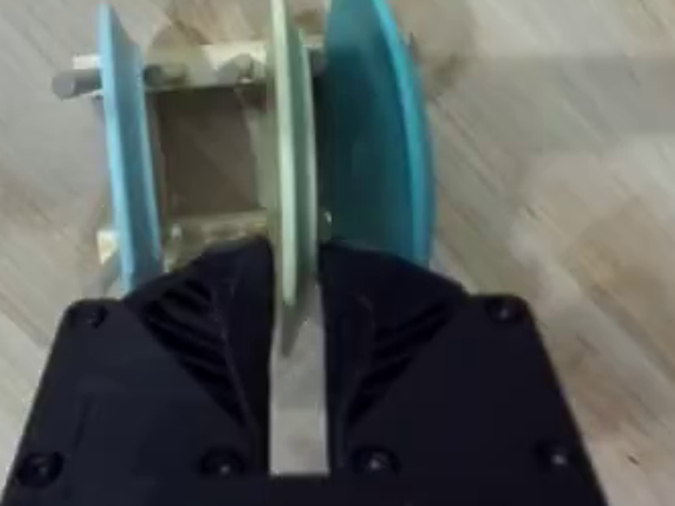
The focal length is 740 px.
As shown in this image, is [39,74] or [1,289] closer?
[39,74]

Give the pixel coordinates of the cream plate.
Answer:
[277,114]

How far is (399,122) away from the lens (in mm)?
200

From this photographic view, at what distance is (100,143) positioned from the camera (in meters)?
0.291

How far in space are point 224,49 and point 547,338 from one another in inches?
7.10

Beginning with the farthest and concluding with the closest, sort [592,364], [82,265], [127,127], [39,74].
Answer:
[592,364] → [82,265] → [39,74] → [127,127]

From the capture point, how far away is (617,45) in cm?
29.4

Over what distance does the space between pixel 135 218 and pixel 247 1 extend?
124mm

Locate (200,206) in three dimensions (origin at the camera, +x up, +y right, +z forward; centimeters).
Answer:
(1.9, -5.6, 30.0)

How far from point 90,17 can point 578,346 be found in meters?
0.242

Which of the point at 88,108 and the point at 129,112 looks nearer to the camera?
the point at 129,112

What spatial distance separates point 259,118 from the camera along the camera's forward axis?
0.293 metres

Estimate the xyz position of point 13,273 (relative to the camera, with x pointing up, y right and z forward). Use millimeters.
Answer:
(-9, -135, 304)

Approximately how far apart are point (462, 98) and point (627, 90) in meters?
0.065

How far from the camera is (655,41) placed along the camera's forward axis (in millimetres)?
294

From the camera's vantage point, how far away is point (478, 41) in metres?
0.290

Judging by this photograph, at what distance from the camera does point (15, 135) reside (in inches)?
11.36

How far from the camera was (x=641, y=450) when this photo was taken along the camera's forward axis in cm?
34.2
